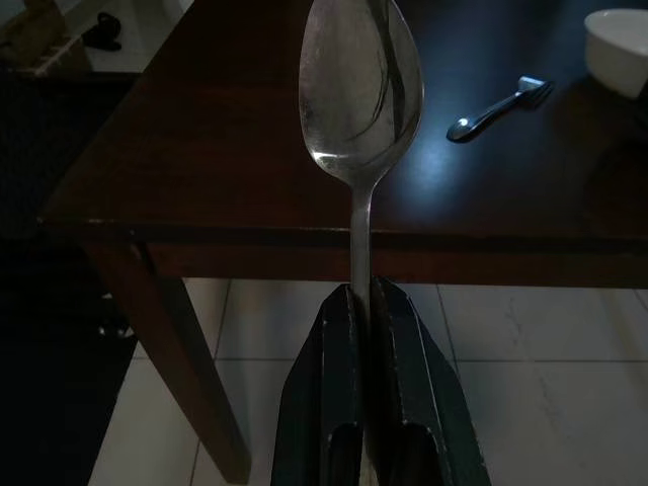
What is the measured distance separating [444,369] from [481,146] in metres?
0.314

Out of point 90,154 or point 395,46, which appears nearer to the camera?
point 395,46

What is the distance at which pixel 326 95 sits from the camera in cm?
12.8

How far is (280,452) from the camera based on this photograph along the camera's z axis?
6.5 centimetres

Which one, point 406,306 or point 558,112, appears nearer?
point 406,306

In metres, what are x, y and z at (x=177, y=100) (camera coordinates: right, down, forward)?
(-0.147, -0.137, 0.396)

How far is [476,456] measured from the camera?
63mm

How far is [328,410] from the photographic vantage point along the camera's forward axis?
6.7 centimetres

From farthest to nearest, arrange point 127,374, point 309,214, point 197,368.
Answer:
point 127,374 > point 197,368 > point 309,214

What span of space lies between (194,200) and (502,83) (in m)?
0.324

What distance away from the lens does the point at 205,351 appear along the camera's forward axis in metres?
0.470

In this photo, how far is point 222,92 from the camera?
0.406 meters

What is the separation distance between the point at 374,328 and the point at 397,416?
2.6 cm

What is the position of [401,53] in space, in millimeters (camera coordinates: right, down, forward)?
(20, -56, 121)

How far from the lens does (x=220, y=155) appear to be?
338mm

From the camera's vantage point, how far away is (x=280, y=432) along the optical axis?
0.068m

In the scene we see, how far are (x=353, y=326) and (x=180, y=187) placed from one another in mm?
262

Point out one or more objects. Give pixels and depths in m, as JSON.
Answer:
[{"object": "spoon", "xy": [361, 122], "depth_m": 0.125}]
